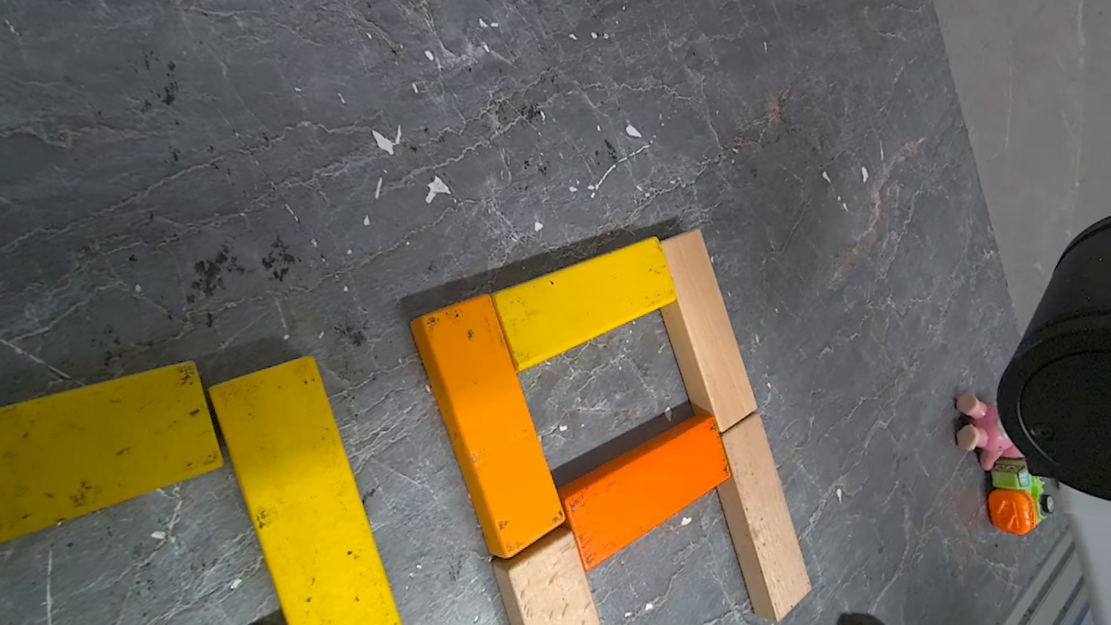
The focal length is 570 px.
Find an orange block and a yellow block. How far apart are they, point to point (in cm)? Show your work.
Orange block: at (620, 501), depth ≈ 23.5 cm
Yellow block: at (562, 308), depth ≈ 23.2 cm
Difference in the image plane ≈ 7.7 cm
Depth difference = 23.5 − 23.2 = 0.3 cm
Straight-line distance = √(difference in the image plane² + depth difference²) = √(7.7² + 0.3²) = 7.7 cm
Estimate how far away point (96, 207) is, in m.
0.167
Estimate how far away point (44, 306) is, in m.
0.158
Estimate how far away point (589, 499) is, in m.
0.227
